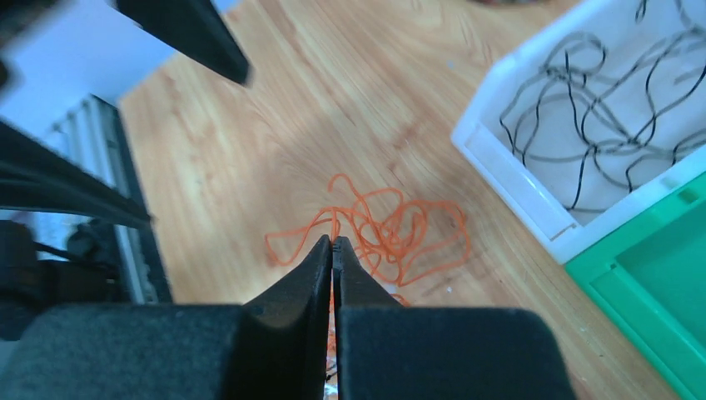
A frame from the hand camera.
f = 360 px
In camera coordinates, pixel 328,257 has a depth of 0.12m.
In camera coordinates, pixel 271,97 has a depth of 0.40m.
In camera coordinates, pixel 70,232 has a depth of 0.44m.
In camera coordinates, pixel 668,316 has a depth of 0.19m.
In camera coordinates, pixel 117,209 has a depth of 0.14m.
